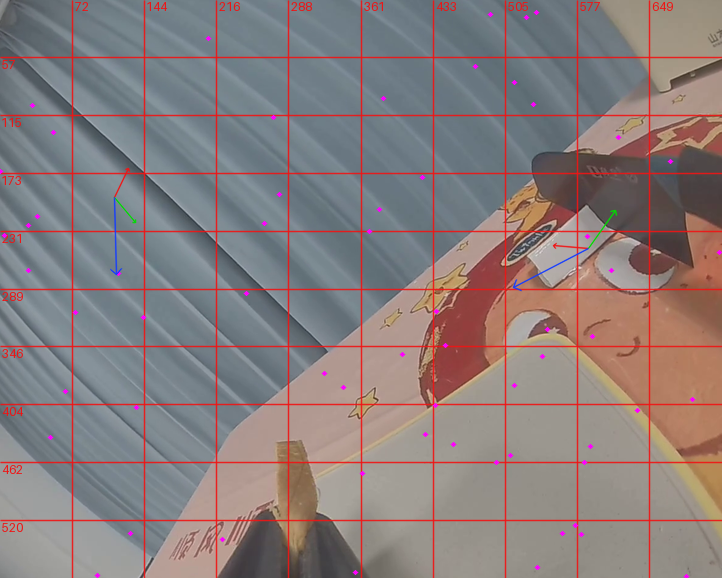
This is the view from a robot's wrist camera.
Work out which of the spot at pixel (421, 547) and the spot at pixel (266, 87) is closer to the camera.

Of the spot at pixel (421, 547) and the spot at pixel (266, 87), the one in front from the camera's view is the spot at pixel (421, 547).

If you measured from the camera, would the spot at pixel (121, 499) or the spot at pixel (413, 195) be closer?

In the depth comparison of the spot at pixel (121, 499) and the spot at pixel (413, 195), the closer one is the spot at pixel (413, 195).

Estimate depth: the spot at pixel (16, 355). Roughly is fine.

Relative to the camera, the spot at pixel (16, 355) sits at a depth of 1.25 metres.

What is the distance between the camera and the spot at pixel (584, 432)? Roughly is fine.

The spot at pixel (584, 432) appears at a camera distance of 0.11 metres.

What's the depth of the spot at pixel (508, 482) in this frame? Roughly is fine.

The camera sees the spot at pixel (508, 482) at a depth of 0.12 metres.

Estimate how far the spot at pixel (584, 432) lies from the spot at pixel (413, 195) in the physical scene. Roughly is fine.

From the spot at pixel (413, 195) to the spot at pixel (584, 432) it is 0.86 metres.

